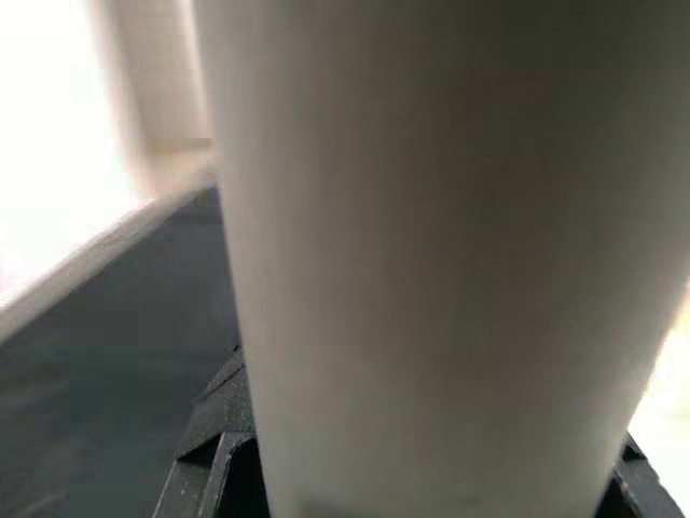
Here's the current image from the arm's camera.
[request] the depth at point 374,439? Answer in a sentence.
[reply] The distance from the camera to point 374,439 comes out to 5.4 cm.
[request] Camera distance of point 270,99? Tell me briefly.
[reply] Point 270,99 appears at a camera distance of 4.1 cm.
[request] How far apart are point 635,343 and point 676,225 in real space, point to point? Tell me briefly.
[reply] The Euclidean distance from point 635,343 to point 676,225 measures 1.5 cm.
